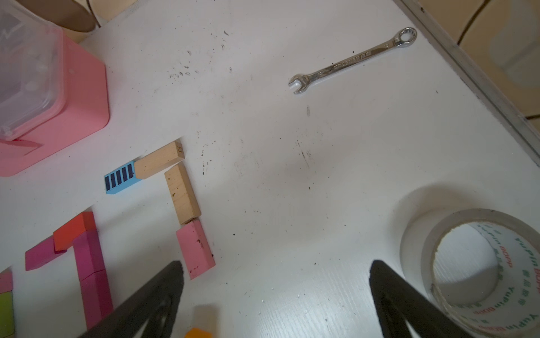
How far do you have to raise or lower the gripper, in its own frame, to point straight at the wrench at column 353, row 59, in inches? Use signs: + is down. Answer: -3.7
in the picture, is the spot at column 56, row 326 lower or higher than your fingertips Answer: lower
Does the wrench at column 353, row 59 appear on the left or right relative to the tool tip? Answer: right
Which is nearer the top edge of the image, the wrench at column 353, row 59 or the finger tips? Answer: the wrench at column 353, row 59
